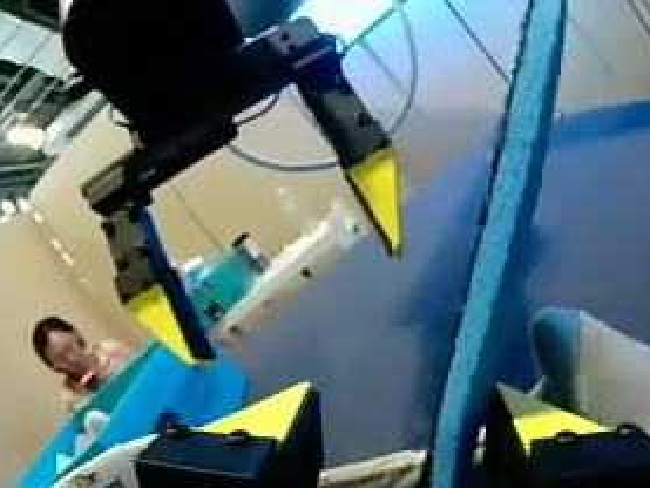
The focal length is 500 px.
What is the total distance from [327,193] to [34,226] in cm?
181.8

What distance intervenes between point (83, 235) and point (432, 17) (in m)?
2.156

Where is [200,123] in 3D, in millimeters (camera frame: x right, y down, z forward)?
(-58, -54, 218)

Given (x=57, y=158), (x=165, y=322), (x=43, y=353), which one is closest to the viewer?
(x=165, y=322)

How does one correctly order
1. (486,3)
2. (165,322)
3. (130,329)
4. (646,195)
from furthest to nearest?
(130,329), (486,3), (646,195), (165,322)

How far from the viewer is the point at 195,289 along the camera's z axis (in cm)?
184.9

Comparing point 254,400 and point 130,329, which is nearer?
point 254,400

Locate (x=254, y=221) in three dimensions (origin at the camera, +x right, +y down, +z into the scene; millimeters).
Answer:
(-342, -104, 2387)

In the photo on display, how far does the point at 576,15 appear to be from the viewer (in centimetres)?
190.0

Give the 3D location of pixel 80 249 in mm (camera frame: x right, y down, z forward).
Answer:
(-1407, 59, 2607)

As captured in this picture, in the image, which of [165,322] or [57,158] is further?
[57,158]

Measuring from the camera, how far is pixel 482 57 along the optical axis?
6.554 ft

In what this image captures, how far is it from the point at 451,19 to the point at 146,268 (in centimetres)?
212.3

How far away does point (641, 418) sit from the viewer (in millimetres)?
100

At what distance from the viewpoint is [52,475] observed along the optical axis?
1.899 ft

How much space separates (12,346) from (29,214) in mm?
867

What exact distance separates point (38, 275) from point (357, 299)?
8.055ft

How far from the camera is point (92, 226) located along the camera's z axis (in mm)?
2547

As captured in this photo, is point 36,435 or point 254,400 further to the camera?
point 36,435

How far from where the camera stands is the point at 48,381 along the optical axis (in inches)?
86.13

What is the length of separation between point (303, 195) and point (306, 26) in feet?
6.952

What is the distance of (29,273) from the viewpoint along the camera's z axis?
7.995ft

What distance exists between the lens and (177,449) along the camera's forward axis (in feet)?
0.285
